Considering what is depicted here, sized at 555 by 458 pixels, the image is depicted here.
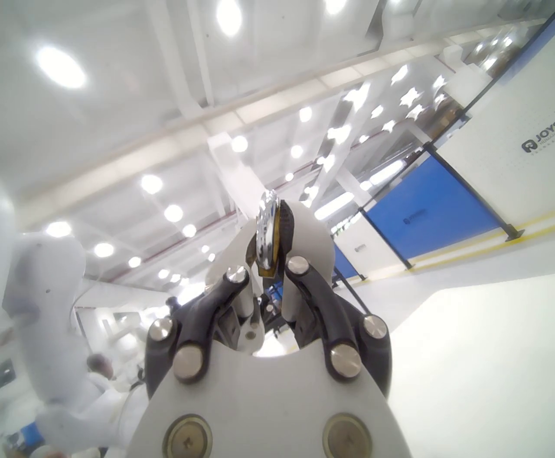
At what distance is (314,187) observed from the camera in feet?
23.435

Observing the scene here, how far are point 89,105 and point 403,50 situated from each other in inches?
257.23

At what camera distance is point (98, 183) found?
3.360 metres

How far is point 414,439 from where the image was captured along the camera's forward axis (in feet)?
0.886

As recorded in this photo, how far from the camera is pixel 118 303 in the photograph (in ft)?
18.898

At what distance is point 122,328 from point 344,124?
8.263 meters

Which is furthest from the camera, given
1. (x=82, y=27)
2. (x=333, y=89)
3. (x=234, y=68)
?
(x=333, y=89)

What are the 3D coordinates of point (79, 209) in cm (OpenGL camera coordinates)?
(-369.3, 23.8, -375.4)

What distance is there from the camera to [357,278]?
13.278 feet

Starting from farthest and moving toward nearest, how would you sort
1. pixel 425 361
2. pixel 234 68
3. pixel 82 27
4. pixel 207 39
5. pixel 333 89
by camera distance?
1. pixel 333 89
2. pixel 234 68
3. pixel 207 39
4. pixel 82 27
5. pixel 425 361

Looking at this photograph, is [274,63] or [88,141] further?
[274,63]

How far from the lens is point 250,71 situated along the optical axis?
384.7 cm

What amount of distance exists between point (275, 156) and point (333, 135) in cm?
189.7

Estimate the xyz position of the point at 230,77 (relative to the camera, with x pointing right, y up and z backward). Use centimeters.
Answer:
(-84.5, 265.9, -376.4)

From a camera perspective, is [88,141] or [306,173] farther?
[306,173]

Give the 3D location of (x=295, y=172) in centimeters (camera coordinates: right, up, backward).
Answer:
(64.5, 155.8, -667.4)

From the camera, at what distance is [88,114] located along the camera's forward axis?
9.898 ft

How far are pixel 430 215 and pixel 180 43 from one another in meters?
4.271

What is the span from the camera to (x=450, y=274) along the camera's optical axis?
208.5 centimetres

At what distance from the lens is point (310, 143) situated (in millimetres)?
5822

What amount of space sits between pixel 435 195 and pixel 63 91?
498.7 centimetres

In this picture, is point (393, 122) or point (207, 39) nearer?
point (207, 39)

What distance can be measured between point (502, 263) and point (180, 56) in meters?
4.735
